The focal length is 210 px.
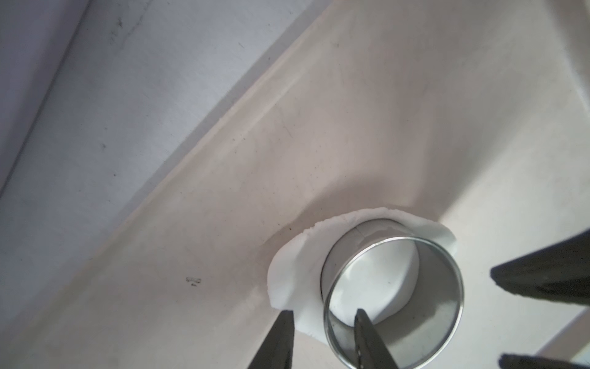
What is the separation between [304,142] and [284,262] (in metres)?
0.064

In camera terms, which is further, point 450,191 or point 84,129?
point 450,191

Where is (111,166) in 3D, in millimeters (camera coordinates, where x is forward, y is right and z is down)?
(107, -100, -12)

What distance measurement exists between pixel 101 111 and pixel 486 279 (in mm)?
249

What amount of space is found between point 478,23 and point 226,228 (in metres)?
0.176

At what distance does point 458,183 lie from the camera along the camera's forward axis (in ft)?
0.421

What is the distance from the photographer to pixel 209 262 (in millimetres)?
123

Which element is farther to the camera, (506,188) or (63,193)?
(506,188)

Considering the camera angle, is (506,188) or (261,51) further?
(506,188)

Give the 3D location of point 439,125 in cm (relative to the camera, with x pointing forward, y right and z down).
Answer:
(12.1, 7.9, -3.6)

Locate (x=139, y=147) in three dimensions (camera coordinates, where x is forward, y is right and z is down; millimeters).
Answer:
(107, -86, -21)

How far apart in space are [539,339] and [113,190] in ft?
0.993

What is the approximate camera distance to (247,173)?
115 mm

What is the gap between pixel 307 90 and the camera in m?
0.110

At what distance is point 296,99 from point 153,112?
73 millimetres

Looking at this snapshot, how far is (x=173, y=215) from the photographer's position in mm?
115

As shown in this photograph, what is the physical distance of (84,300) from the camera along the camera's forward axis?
0.386 feet

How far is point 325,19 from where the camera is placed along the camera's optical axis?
0.104m

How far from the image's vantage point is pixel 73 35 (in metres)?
0.093

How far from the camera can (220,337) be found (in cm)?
13.3

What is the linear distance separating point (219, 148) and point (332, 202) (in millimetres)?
69
